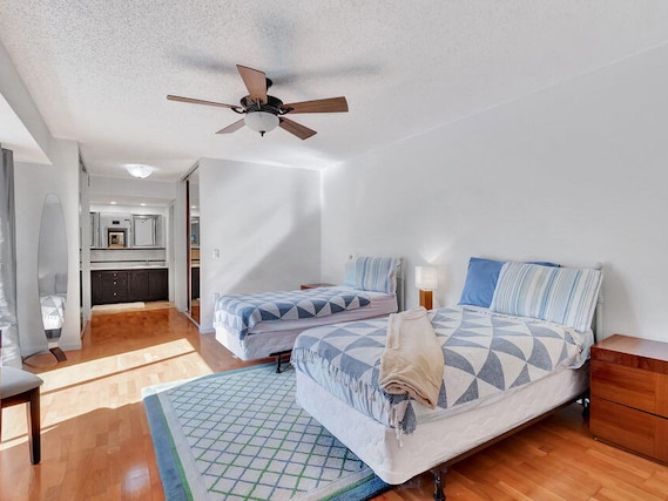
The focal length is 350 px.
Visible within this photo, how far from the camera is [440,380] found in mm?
1698

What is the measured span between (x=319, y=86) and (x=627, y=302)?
2.85 metres

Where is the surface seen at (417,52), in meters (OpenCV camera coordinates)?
(0.57, -1.35, 2.38)

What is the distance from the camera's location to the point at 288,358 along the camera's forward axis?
3757 mm

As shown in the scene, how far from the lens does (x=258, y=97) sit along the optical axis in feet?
8.23

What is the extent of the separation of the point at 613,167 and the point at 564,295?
40.1 inches

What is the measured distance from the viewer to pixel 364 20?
204 cm

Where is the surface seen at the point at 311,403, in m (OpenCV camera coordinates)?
(-0.15, 1.01, 2.29)

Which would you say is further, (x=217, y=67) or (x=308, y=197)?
(x=308, y=197)

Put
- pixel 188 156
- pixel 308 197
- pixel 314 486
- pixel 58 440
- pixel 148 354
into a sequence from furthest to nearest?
pixel 308 197 → pixel 188 156 → pixel 148 354 → pixel 58 440 → pixel 314 486

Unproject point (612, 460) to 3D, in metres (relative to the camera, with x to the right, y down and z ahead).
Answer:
(1.64, 1.24, 2.08)

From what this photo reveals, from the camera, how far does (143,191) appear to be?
6694 mm

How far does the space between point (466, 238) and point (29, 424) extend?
12.3 ft

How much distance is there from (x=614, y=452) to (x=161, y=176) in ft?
22.9

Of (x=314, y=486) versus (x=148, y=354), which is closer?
(x=314, y=486)

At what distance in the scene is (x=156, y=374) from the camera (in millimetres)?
3431

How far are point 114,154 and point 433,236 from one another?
4496 mm

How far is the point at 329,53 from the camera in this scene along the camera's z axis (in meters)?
2.36

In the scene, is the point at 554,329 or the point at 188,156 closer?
the point at 554,329

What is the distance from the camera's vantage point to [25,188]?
4.02 metres

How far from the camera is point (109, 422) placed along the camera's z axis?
2.49 meters

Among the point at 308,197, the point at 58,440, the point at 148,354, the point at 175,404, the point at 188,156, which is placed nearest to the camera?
the point at 58,440

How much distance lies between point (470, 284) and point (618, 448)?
154 cm
